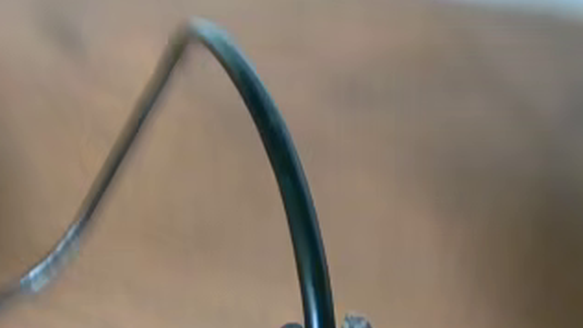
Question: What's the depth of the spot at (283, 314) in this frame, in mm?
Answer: 307 mm.

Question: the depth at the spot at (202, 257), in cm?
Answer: 32.5 cm.

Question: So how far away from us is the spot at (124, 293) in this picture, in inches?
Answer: 12.6 in.

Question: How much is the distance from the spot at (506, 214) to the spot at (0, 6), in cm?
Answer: 35.8 cm.

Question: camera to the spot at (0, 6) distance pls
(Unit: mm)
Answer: 418 mm.

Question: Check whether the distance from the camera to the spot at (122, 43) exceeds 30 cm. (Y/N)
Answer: Y.

